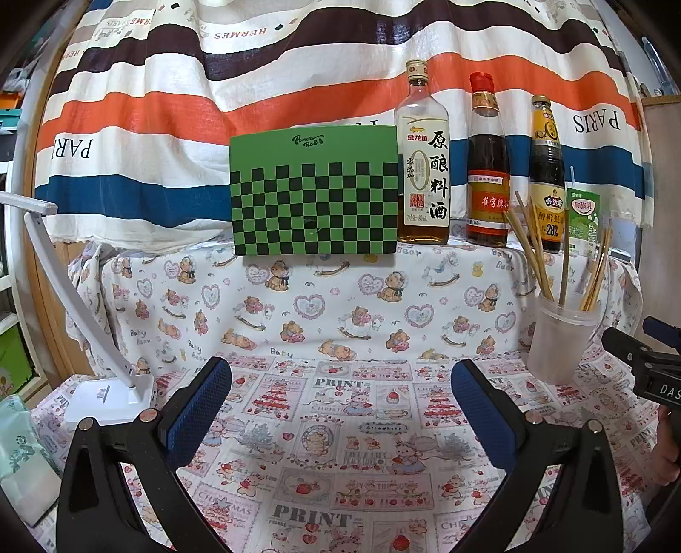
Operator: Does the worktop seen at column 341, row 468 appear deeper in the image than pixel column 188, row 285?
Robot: nope
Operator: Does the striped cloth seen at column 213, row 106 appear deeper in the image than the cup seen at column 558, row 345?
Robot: yep
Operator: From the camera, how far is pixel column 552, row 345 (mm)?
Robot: 227
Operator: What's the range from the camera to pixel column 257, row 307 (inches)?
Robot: 12.4
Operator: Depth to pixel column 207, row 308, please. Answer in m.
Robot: 0.312
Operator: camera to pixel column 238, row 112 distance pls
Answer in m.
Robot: 0.281
